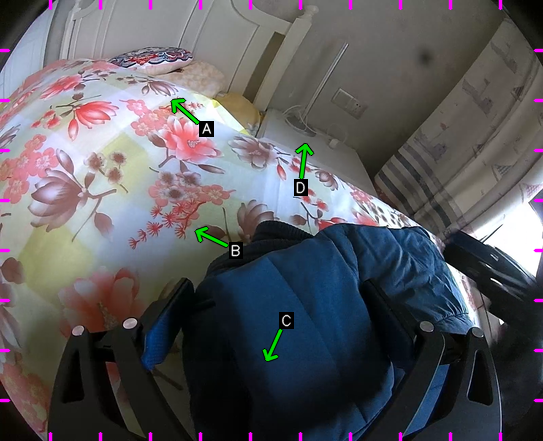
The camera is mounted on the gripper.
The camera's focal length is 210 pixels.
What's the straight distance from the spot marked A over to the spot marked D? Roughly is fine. Approximately 0.61 metres.
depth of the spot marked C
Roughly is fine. Approximately 0.07 metres.
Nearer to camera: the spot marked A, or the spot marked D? The spot marked A.
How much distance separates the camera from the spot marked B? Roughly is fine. Approximately 0.17 metres.
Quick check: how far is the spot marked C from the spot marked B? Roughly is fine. Approximately 0.13 metres.
